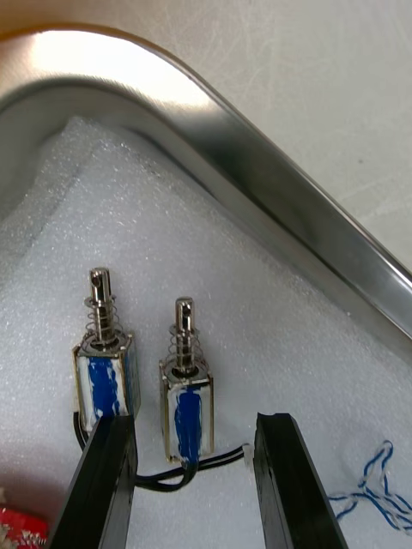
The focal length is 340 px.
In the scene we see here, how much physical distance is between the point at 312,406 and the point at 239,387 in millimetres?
29

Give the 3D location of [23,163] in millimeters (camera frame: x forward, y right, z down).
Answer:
(86, -45, -26)

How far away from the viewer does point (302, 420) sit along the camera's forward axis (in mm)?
127

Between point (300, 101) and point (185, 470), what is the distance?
135mm

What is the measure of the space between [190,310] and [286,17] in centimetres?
8.9

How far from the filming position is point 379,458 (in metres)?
0.134

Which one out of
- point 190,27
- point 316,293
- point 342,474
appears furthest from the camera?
point 342,474

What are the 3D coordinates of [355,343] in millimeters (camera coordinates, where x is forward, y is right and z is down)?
(118, 55, 27)

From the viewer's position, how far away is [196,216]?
102 mm

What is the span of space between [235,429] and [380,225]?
0.089 meters

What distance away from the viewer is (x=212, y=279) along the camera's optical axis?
108 millimetres

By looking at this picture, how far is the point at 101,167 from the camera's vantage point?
0.318ft

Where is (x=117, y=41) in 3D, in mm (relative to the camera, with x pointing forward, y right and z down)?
(65, -16, -44)

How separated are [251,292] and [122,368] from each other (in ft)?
0.153

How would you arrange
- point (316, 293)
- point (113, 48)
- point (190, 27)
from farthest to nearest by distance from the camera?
point (316, 293), point (190, 27), point (113, 48)

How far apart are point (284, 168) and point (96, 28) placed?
46 millimetres

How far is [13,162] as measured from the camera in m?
0.082

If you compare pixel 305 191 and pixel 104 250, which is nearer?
pixel 305 191

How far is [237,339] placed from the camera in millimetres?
115

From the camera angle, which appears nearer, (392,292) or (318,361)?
(392,292)

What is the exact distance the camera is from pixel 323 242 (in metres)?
0.077

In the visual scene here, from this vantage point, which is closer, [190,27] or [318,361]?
[190,27]

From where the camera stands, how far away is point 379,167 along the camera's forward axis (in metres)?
0.104
